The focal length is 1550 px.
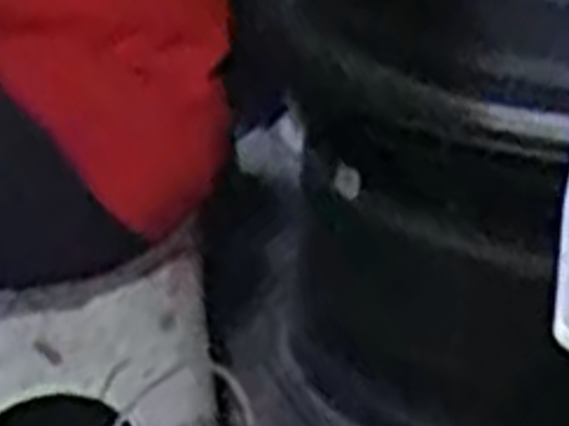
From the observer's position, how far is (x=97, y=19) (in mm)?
865

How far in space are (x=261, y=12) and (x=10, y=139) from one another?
0.696 metres

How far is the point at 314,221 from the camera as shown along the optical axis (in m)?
1.239

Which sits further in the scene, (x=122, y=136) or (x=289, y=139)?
(x=289, y=139)

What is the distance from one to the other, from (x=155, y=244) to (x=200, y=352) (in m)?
0.079

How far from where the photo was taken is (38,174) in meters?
0.903

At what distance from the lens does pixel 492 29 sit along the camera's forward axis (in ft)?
3.877

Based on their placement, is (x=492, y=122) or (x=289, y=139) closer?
(x=492, y=122)

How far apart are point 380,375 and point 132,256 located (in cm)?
27.7

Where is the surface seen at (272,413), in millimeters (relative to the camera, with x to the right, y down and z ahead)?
(-8, 149, 1167)

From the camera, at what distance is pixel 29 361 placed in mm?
966

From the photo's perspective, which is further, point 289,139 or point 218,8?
point 289,139

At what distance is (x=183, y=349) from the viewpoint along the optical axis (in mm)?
1005

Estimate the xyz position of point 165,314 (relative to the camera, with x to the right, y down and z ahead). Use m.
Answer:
(-0.075, 0.064, 0.996)

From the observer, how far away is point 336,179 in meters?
1.151

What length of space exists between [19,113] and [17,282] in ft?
0.376

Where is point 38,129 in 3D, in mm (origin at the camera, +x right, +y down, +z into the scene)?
(-137, -47, 887)

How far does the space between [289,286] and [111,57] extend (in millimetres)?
390

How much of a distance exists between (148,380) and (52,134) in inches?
7.00

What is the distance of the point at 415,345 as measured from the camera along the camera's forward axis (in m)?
1.186

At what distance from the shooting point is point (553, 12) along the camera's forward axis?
4.024ft
